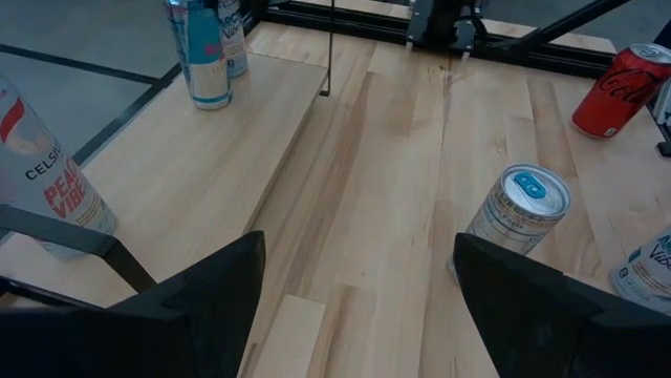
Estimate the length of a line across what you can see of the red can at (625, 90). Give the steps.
Physical size ≈ 6.5 cm
Edges: (604, 74), (643, 105)
Apparent size = √((643 - 604)² + (105 - 74)²) = 50 px
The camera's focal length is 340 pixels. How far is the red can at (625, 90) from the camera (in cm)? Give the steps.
Depth = focal length × physical size / apparent size = 340 × 6.5 / 50 = 44.2 cm
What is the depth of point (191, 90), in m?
0.42
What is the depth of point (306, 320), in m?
0.32
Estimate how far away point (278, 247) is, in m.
0.37
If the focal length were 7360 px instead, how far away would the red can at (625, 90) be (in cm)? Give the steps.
Depth = focal length × physical size / apparent size = 7360 × 6.5 / 50 = 956.8 cm
